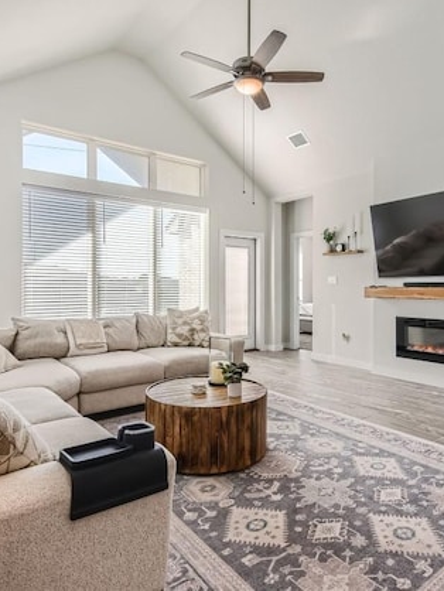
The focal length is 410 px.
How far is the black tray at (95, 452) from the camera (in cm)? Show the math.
Edges: (59, 462), (127, 445)
Actual span ≈ 23.6 cm
Span in the image = √((127 − 59)² + (462 − 445)²) = 70 px
Depth = focal length × actual span / span in the image = 410 × 23.6 / 70 = 138.2 cm
